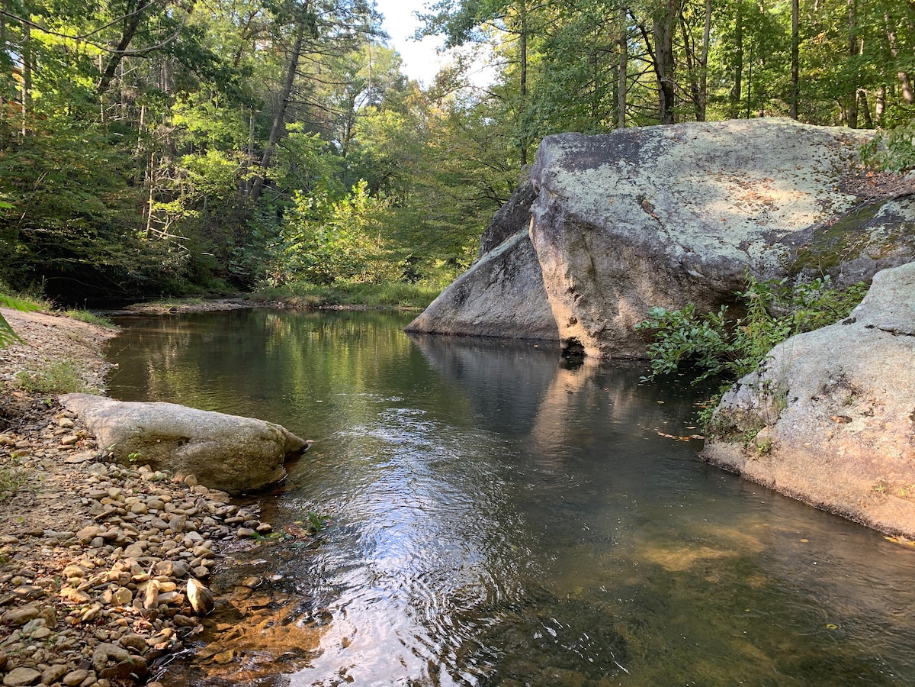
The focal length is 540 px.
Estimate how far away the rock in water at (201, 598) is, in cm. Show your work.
Opposite edges: (190, 577), (207, 613)
True size: about 21.9 cm
Size in pixels = sqrt((207 - 190)^2 + (613 - 577)^2) = 40 px
Distance from the camera = focal length * true size / size in pixels = 540 * 21.9 / 40 = 295.6 cm
